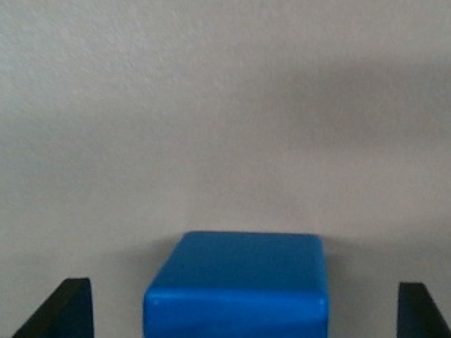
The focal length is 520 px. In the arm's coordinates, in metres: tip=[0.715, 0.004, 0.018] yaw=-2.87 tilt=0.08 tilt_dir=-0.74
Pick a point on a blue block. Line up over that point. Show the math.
Blue block: pixel (237, 302)
Where the gripper would land: (250, 295)
Error right in the image: about 0.000 m
Error up in the image: about 0.010 m
Image right, in the arm's axes = (cos(yaw), sin(yaw)) = (cos(-2.87), sin(-2.87)) = (-0.963, -0.268)
Image up, in the arm's axes = (-sin(yaw), cos(yaw)) = (0.268, -0.963)
Move = error right * image right + error up * image up = 0.000 * (-0.963, -0.268) + 0.010 * (0.268, -0.963) = (0.003, -0.010) m
New position = tip + move = (0.715, 0.004) + (0.003, -0.010) = (0.718, -0.006) m
Distance to move = sqrt(0.003^2 + (-0.010)^2) = 0.010 m
Lined up already (within 0.02 m)? 0.010 < 0.02, so yes
